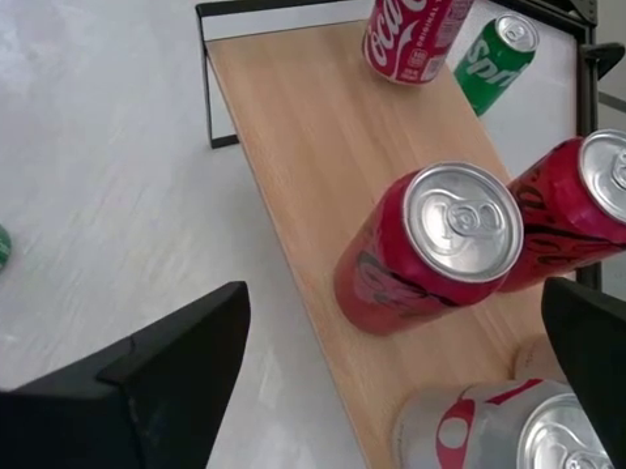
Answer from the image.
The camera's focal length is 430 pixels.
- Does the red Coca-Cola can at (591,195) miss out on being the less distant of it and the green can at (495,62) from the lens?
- no
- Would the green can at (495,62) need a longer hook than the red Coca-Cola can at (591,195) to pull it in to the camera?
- yes
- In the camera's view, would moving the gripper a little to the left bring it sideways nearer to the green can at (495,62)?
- no
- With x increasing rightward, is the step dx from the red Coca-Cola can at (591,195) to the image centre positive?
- no
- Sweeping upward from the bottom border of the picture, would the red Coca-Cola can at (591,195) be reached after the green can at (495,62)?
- no
